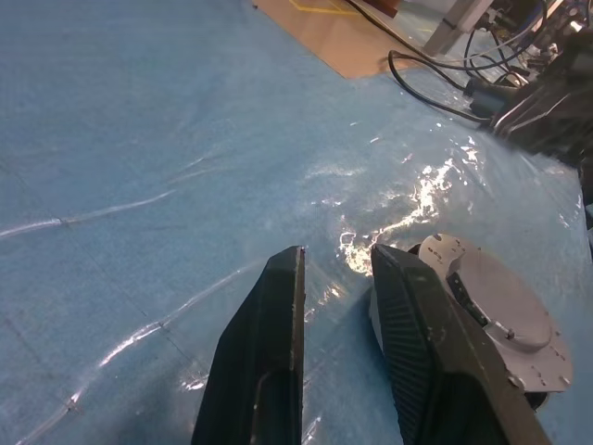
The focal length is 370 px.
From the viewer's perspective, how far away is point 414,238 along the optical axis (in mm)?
274

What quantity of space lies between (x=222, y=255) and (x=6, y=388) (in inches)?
3.76

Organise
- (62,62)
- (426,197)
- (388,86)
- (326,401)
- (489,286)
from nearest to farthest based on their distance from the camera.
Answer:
(326,401), (489,286), (62,62), (426,197), (388,86)

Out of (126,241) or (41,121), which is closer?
(126,241)

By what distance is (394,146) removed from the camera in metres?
0.366

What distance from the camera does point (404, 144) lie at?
0.381m

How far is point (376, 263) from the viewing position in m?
0.099

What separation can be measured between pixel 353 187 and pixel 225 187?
107mm

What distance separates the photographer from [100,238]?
0.519 feet

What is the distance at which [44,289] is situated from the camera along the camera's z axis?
135mm

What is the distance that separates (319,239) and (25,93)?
18.4 centimetres

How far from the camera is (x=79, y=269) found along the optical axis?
0.478 feet

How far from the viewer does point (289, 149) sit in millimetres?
277

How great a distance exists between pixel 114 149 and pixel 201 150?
52mm

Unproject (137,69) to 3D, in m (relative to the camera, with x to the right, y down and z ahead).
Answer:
(-0.117, -0.112, 0.258)

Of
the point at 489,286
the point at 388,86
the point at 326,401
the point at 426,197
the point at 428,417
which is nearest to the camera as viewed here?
the point at 428,417

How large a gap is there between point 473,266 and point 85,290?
0.592 ft

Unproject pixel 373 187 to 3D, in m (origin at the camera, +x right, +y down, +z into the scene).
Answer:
(0.060, -0.031, 0.295)

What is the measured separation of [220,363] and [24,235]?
0.128m

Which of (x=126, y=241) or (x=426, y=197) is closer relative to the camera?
(x=126, y=241)

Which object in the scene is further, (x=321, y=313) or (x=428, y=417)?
(x=321, y=313)

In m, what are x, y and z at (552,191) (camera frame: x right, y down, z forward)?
(0.365, -0.050, 0.520)

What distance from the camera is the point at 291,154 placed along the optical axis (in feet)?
0.896
